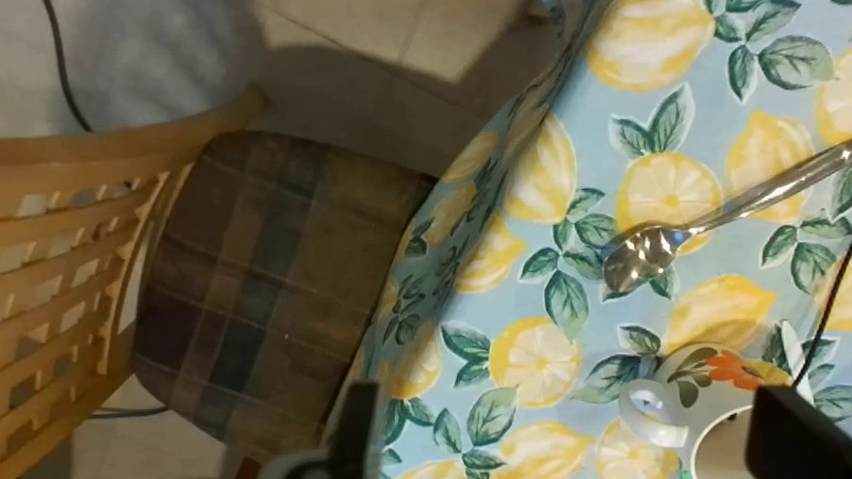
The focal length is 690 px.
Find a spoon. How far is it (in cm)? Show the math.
Pixel: (639, 259)
Endpoints: (604, 275), (833, 146)
Span in the image = √((833 - 604)² + (275 - 146)²) = 263 px
Real span ≈ 18.0 cm
Depth = focal length × real span / span in the image = 690 × 18.0 / 263 = 47.2 cm
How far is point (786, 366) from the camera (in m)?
0.554
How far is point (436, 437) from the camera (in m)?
0.576
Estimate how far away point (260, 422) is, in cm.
90.0
